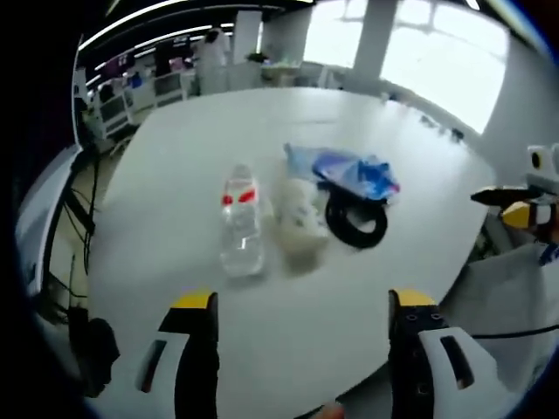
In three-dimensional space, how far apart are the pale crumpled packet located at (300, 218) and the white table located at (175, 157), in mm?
Roughly 351 millimetres.
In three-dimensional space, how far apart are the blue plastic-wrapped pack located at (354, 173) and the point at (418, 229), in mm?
Roughly 169 millimetres.
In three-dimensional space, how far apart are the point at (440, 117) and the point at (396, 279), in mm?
Roughly 2584 millimetres.
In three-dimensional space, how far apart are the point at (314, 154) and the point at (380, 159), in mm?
Roughly 193 millimetres.
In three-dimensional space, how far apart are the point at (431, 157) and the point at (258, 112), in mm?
Roughly 653 millimetres.
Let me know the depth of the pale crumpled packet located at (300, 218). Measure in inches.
That's 8.0 inches.
